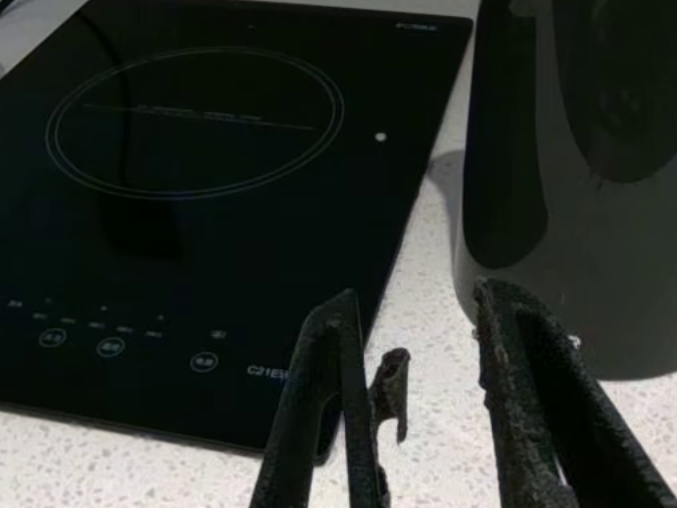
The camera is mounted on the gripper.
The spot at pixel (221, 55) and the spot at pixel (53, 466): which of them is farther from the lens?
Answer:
spot at pixel (221, 55)
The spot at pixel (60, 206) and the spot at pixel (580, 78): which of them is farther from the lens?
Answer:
spot at pixel (60, 206)
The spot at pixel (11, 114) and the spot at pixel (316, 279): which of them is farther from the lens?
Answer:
spot at pixel (11, 114)
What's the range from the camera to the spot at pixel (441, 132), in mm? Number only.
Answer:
547
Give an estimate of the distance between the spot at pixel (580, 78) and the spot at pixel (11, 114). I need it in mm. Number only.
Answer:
400
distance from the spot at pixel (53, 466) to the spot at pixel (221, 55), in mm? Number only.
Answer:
363
